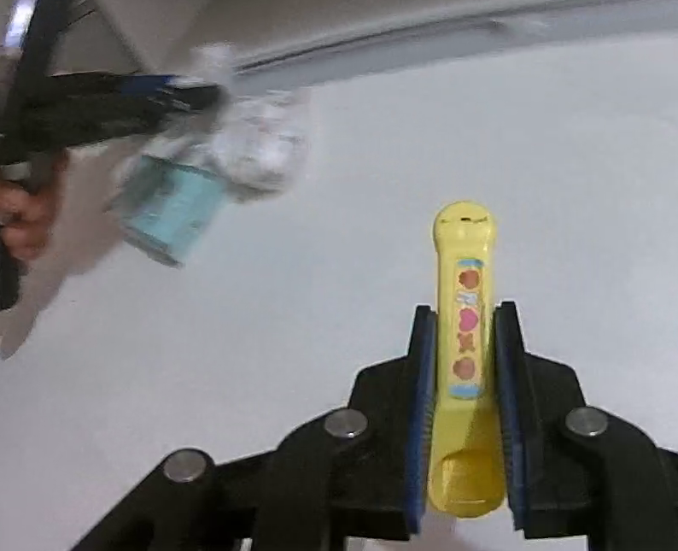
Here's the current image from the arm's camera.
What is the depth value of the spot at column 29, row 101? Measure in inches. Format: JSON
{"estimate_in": 9.2}

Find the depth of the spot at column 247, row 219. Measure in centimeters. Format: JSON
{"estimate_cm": 29.8}

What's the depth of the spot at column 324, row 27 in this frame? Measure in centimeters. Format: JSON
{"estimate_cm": 37.4}

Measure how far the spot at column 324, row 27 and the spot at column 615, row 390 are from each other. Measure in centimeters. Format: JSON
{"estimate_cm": 33.0}

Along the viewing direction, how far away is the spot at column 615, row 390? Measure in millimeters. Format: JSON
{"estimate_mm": 169}

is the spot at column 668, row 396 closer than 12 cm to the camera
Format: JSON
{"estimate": false}

